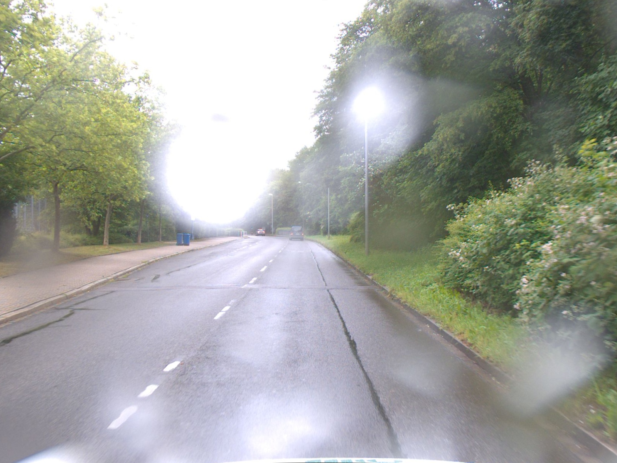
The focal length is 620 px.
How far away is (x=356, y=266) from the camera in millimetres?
23816

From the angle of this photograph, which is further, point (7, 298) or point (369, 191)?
point (369, 191)

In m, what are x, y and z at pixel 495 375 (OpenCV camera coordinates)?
(2.06, 1.51, 6.82)

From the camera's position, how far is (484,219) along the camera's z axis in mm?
10956

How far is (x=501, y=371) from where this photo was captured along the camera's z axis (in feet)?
21.9

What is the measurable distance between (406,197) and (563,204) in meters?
20.5

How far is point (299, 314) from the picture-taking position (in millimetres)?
11064

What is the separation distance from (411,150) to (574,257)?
19352 mm

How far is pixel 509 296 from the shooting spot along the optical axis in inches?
358

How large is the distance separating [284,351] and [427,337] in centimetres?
232

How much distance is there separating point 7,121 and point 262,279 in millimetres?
11540

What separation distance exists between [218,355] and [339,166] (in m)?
29.4

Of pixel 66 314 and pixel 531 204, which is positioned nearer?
pixel 531 204

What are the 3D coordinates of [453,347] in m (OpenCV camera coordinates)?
(1.94, 1.47, 8.29)

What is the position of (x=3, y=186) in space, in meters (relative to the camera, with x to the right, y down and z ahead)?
(-12.29, -1.74, 25.36)

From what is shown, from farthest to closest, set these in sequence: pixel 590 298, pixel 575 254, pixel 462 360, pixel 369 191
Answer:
pixel 369 191, pixel 462 360, pixel 575 254, pixel 590 298

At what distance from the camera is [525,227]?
8.54m

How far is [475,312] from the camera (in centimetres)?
914

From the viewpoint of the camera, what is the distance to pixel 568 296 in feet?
19.8

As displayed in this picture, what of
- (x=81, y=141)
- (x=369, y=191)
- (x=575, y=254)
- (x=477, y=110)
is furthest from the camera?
(x=369, y=191)

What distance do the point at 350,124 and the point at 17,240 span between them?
17.7 m

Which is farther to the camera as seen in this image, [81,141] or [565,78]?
[81,141]

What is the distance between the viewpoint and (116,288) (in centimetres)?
1688
